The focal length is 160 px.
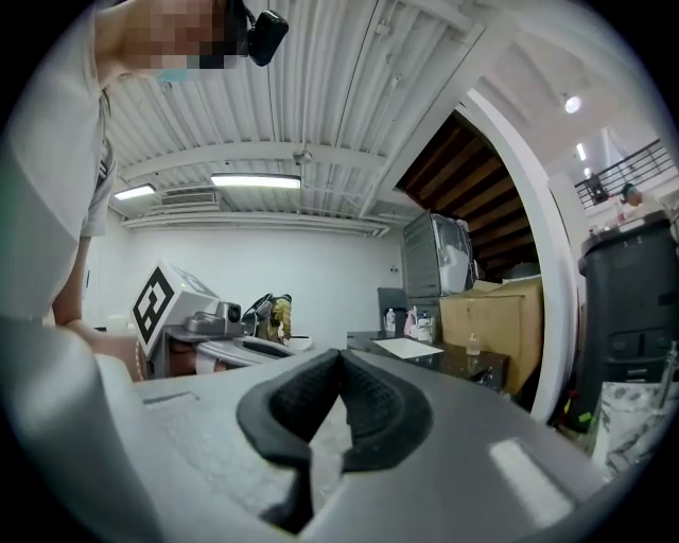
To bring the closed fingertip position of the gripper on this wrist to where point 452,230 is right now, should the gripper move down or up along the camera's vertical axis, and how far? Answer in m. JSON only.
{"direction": "up", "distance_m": 0.457}

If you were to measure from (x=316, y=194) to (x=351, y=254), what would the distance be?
4.376 ft

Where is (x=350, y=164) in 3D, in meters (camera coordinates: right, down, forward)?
(0.127, -1.320, 1.800)

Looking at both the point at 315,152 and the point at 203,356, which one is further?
the point at 315,152

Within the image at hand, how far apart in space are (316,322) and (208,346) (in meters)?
2.861

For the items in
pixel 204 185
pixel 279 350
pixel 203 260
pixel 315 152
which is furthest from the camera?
pixel 203 260

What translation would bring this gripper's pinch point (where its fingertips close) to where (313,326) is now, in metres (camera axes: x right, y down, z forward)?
(-0.479, 0.959, 2.674)

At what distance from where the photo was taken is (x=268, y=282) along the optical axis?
9.142ft

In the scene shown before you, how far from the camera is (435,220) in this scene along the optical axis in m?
1.411

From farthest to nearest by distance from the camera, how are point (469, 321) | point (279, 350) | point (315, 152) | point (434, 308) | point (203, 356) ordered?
point (315, 152) > point (434, 308) > point (469, 321) > point (279, 350) > point (203, 356)

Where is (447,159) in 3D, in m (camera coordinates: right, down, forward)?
(1.272, -1.320, 1.481)

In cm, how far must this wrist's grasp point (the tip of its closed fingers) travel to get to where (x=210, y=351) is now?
9.9

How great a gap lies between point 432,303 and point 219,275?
3382 mm

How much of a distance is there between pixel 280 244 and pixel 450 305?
9.528ft

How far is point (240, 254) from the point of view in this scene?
2776mm

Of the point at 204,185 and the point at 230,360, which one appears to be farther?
the point at 204,185

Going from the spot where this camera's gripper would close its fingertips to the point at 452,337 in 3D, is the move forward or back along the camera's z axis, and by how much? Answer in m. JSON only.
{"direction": "forward", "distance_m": 0.717}

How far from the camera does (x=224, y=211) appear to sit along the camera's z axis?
2.556m

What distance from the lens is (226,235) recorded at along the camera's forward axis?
109.25 inches

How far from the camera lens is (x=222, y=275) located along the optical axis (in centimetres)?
261.8

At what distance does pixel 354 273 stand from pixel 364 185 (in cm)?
163.3

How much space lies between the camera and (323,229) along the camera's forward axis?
311.1 cm

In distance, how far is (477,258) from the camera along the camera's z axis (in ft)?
7.250

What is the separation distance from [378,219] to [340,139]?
1550 millimetres

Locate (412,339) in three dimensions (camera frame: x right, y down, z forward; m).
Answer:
(0.516, 0.504, 1.047)

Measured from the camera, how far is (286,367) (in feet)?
0.233

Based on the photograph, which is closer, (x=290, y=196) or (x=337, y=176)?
(x=337, y=176)
